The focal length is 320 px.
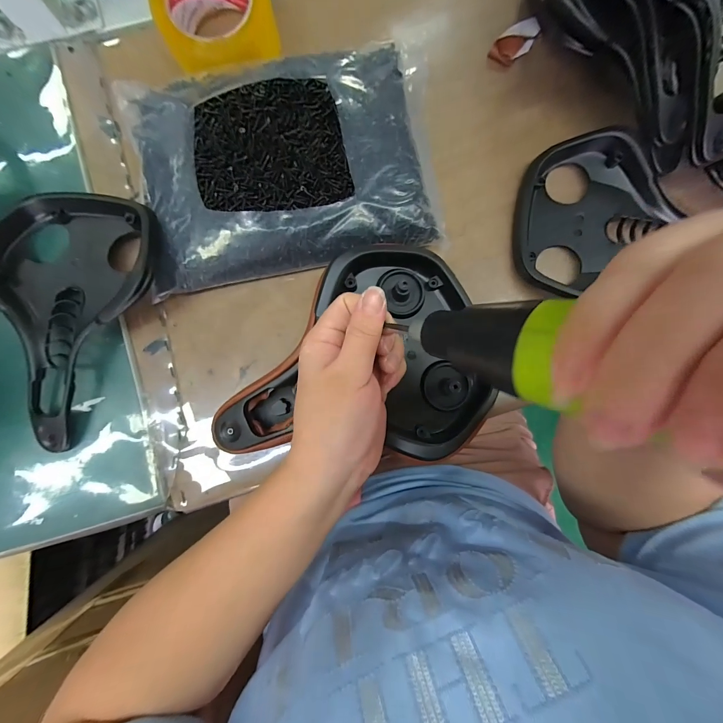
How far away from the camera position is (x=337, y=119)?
0.942ft

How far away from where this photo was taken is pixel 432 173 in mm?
325

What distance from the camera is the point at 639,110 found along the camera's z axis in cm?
29.8

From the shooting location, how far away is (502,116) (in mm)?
338

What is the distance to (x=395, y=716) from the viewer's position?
130 millimetres

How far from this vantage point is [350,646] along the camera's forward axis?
15.5 cm

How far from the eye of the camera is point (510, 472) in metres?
0.35

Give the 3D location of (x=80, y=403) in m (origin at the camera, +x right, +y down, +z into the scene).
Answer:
(-0.268, 0.040, 0.306)

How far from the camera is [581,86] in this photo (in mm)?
343

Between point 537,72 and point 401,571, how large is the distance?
488 mm

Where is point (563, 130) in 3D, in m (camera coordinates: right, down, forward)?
(0.215, -0.247, 0.342)

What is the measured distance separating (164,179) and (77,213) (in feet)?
0.36

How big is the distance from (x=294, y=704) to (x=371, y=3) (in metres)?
0.56

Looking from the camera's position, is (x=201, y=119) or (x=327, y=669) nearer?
(x=327, y=669)

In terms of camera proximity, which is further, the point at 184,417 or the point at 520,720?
the point at 184,417

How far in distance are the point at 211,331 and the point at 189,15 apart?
314 mm

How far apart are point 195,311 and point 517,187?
0.36 m

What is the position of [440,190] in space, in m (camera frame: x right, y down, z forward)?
(0.081, -0.174, 0.326)

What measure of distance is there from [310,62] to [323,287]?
0.718 feet

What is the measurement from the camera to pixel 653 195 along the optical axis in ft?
1.03

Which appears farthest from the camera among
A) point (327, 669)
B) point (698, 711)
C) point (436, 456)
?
point (436, 456)

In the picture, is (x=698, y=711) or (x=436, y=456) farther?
(x=436, y=456)

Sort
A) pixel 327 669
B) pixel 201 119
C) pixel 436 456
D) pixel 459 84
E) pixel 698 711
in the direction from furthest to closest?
pixel 459 84 → pixel 201 119 → pixel 436 456 → pixel 327 669 → pixel 698 711
